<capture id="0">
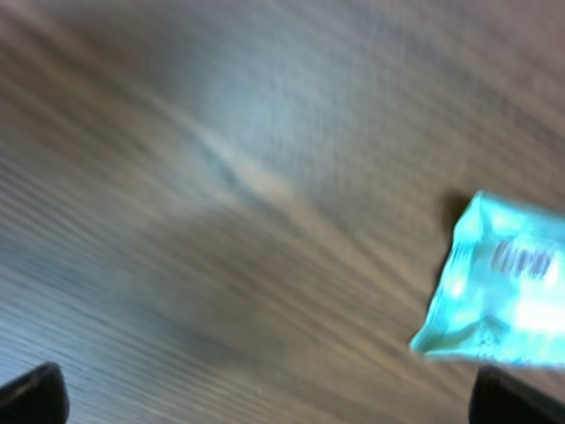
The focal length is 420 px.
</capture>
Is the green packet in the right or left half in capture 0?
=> Right.
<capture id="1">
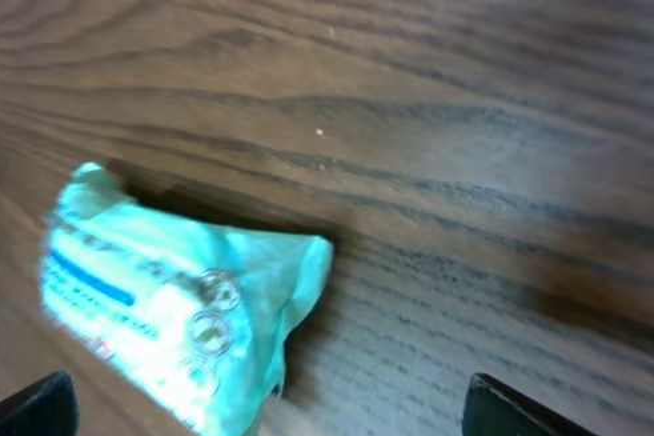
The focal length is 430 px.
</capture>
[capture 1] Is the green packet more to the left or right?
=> Left.
